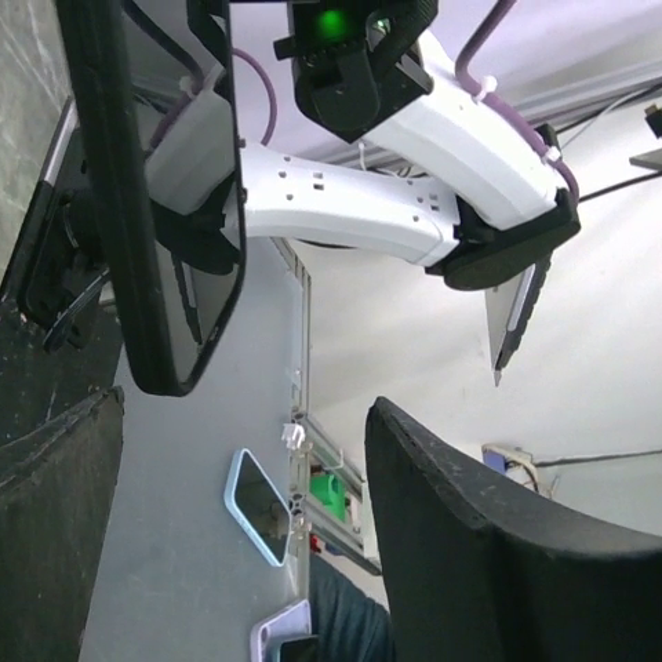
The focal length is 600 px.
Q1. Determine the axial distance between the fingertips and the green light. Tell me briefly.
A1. 21.6 centimeters along the approach axis.

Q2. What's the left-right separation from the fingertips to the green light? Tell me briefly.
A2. 3.3 centimeters to the right, approximately.

